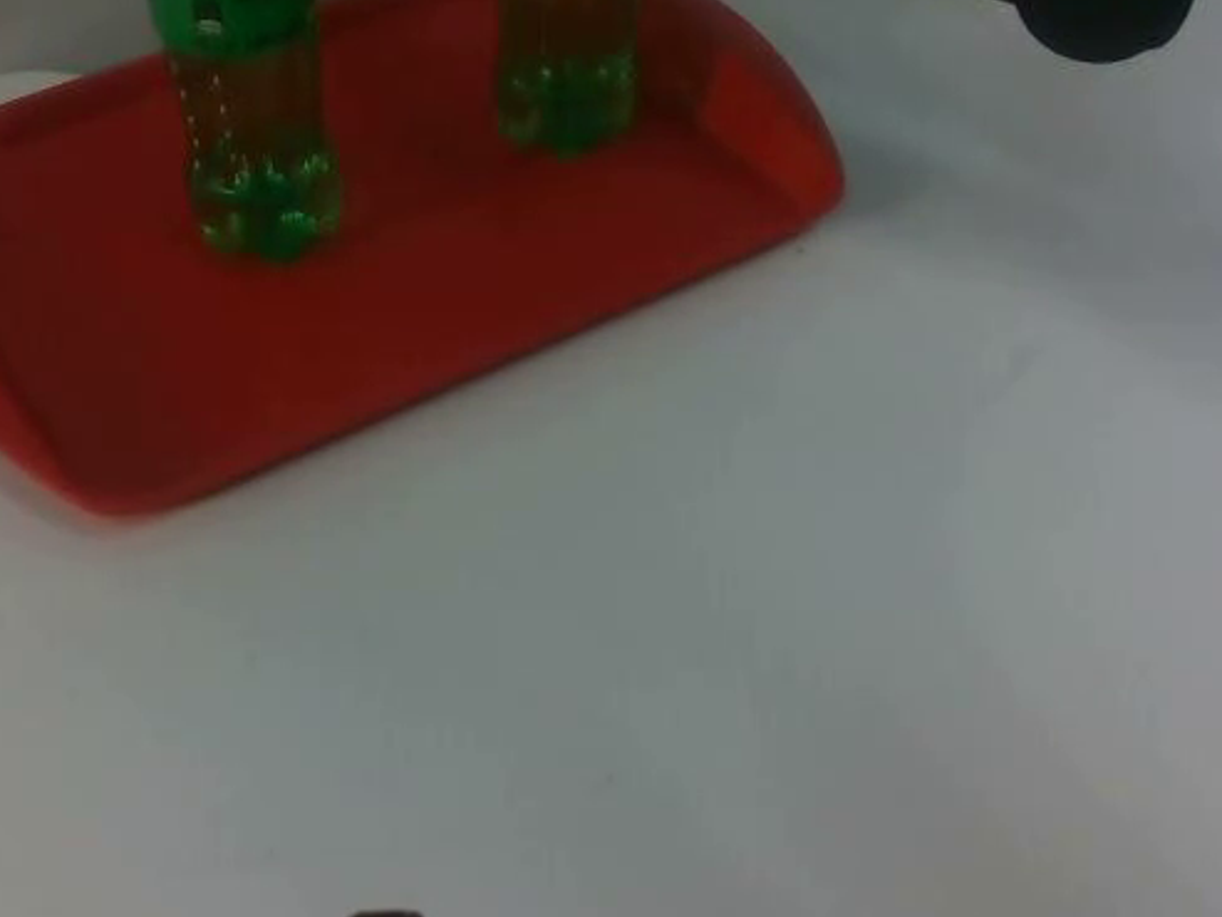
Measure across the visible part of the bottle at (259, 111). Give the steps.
Actual span ≈ 5.1 cm
Endpoints: (185, 121), (321, 104)
Span in the image = √((321 − 185)² + (121 − 104)²) = 137 px
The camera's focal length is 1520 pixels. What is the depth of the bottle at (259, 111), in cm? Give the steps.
Distance from the camera = focal length × actual span / span in the image = 1520 × 5.1 / 137 = 56.6 cm
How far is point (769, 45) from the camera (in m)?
0.664
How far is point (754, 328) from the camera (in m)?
0.590
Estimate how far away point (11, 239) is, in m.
0.624
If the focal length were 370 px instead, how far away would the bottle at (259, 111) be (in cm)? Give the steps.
Distance from the camera = focal length × actual span / span in the image = 370 × 5.1 / 137 = 13.8 cm
